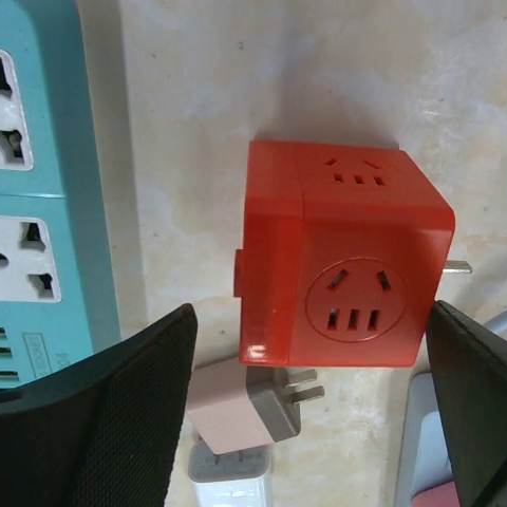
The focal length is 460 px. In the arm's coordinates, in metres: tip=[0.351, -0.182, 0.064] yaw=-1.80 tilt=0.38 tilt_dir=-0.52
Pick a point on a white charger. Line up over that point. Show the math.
White charger: pixel (229, 475)
Spot straight below the gripper: (313, 312)
Gap right in the picture ≈ -0.040 m
Gap up in the picture ≈ -0.122 m
Picture right, in the arm's axes = (cos(yaw), sin(yaw)) = (cos(-1.80), sin(-1.80)) = (-0.227, -0.974)
Picture up, in the arm's axes = (-sin(yaw), cos(yaw)) = (0.974, -0.227)
Move = gap right × picture right + gap up × picture up = -0.040 × (-0.227, -0.974) + (-0.122) × (0.974, -0.227) = (-0.110, 0.067) m
Goal = tip + move = (0.351, -0.182) + (-0.110, 0.067) = (0.241, -0.115) m
Length of the move = √((-0.110)² + 0.067²) = 0.129 m
Already lined up (within 0.02 m)? 0.129 ≥ 0.02, so no
